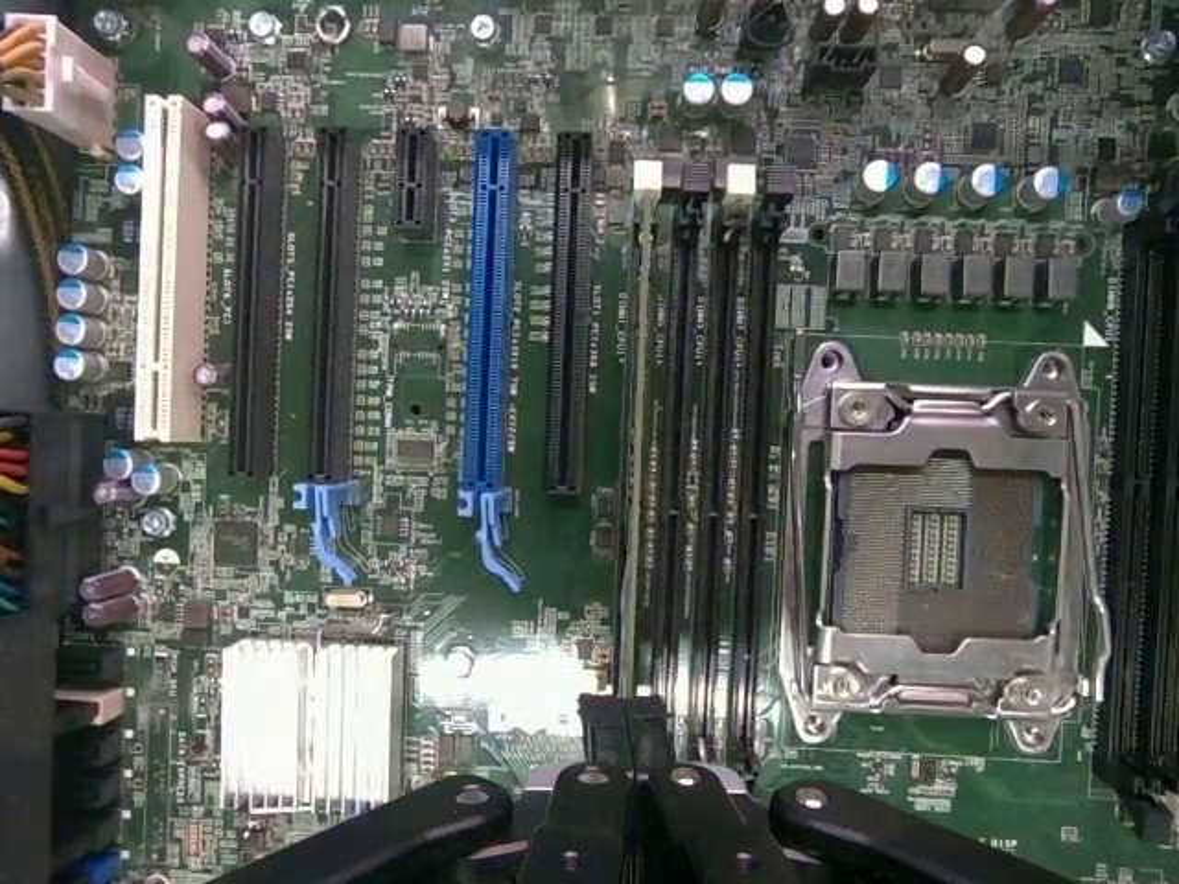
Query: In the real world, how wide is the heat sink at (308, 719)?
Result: 1.8 in
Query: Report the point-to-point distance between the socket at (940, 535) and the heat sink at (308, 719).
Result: 6.6 in
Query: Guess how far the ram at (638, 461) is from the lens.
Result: 7.3 in
